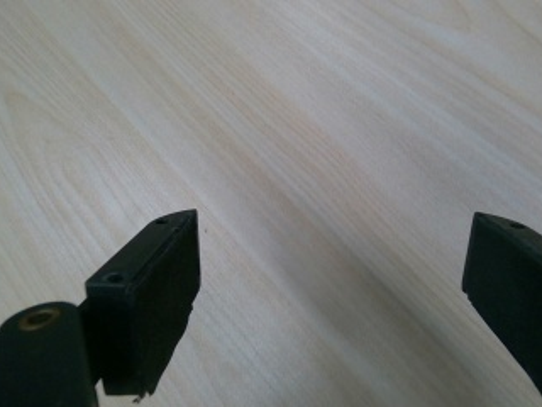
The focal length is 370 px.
1. Tell me the distance between the surface at <212, 223> and the surface at <55, 117>. (in m)
0.099
2. How far off is the surface at <212, 223> from whoever took this picture? (in m)
0.159
3. Along the viewing direction, how far away is the surface at <534, 143>? (in m)
0.136
4. How far apart, point to point, are the surface at <456, 73> and the surface at <534, 143>? (in m)
0.041
5. Based on this photo, what's the distance between the surface at <200, 121> and the surface at <251, 155>? (in m)
0.030
6. Depth to the surface at <251, 155>, please. (in m)
0.161
7. Work out how much farther the surface at <200, 121> lies from the camera than the surface at <439, 290> does. (in m)
0.034
8. So which is further, the surface at <456, 73> or the surface at <55, 117>?
surface at <55, 117>
